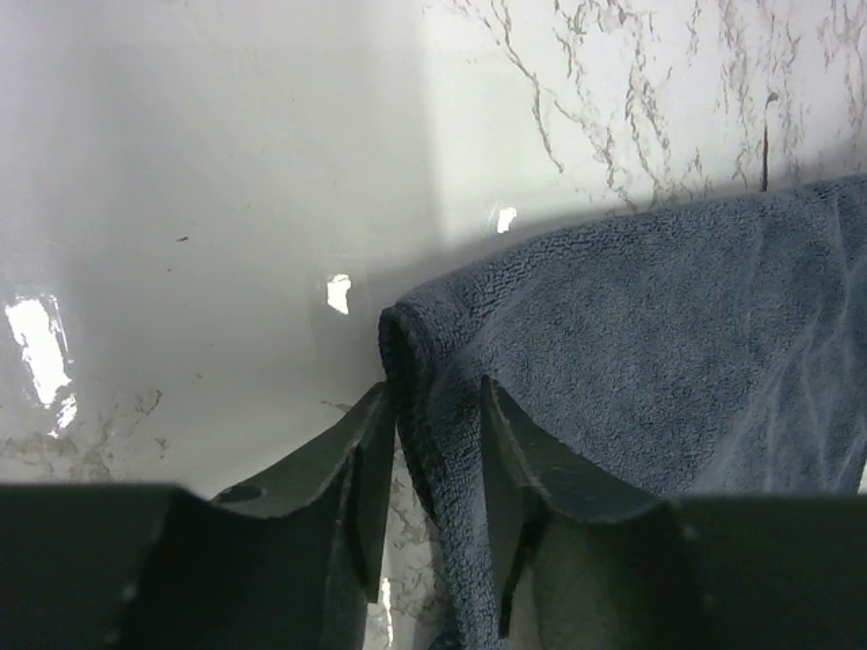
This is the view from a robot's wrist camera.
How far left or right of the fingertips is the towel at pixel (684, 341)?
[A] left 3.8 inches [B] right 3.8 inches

B

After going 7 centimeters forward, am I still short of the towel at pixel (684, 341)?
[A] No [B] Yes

A

